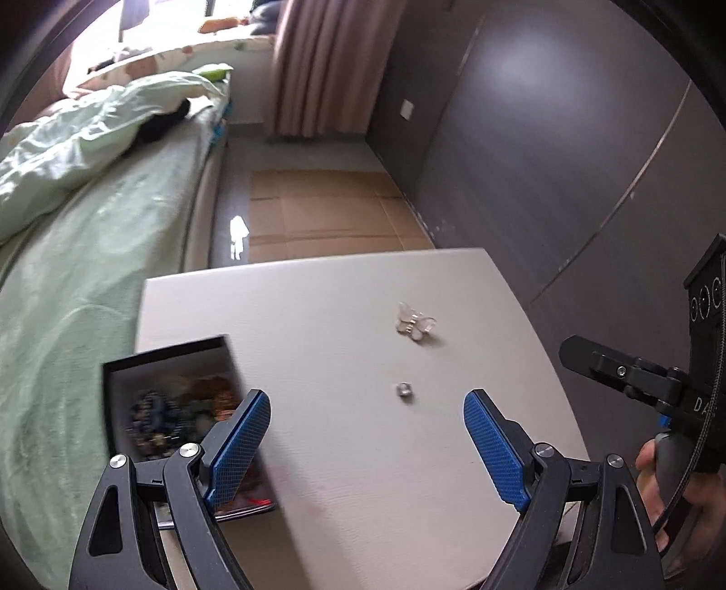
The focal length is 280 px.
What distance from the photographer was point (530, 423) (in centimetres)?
23.8

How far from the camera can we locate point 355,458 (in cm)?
19.4

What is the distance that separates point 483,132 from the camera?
67.8 cm

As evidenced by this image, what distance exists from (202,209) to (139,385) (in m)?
0.571

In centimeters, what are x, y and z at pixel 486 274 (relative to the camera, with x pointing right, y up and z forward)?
(15.9, 5.3, 34.0)

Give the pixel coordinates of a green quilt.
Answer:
(68,190)

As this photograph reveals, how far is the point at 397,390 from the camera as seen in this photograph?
0.764ft

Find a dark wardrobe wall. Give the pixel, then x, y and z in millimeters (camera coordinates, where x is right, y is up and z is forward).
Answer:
(567, 136), at (481, 425, 428)

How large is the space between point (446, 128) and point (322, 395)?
3.352 ft

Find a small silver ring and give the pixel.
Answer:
(404, 391)

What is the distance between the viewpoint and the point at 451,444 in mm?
214

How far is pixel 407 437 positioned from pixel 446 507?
2.81 inches

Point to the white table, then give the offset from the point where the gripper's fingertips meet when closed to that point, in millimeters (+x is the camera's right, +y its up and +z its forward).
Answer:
(345, 454), offset (-15, -71, 63)

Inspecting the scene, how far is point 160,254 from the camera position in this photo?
283mm

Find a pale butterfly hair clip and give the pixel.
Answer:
(415, 323)

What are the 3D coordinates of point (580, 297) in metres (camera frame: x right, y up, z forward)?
(0.500, 0.041, 0.508)

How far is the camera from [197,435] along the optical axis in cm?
15.4

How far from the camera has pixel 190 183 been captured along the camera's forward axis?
1.387 feet

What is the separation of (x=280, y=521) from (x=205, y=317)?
0.596 feet

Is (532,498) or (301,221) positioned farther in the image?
(301,221)

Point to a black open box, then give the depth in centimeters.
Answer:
[168,400], 16.1 centimeters

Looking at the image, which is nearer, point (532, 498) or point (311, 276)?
point (532, 498)
